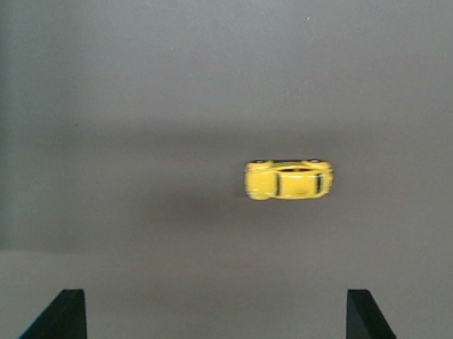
> Need the yellow beetle car at (291,180)'s length. I need it in cm. Use a full sentence.
The real-world length of the yellow beetle car at (291,180) comes to approximately 10.3 cm.
> What gripper opening do I need for the yellow beetle car at (291,180)? I need it in cm. Use a full sentence.
To fit around the yellow beetle car at (291,180), the fingers should spread 4.6 cm.
